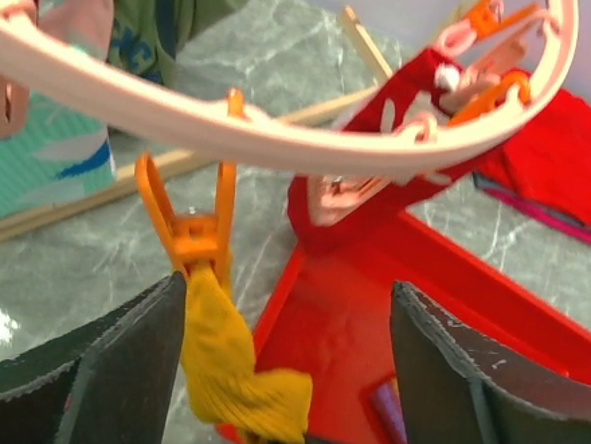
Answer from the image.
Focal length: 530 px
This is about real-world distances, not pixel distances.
- The point at column 474, row 85 to the point at column 100, row 109, how far?
- 193 millimeters
- what depth is the point at column 473, row 288 at
- 621 millimeters
- Need to know how much deeper the point at column 528, row 86 is than the point at column 16, row 20.
- 73 millimeters
- distance from camera to the point at column 100, row 109?
- 131 millimeters
- If I drew a straight line from the point at column 431, row 275 to the point at column 473, row 288, how long would it be?
- 51 millimeters
- Which one's further back, the point at column 294, row 261 or the point at column 431, row 275?
- the point at column 431, row 275
- How far does the point at column 474, row 85 lie from the point of view of this shot?
- 260 millimeters
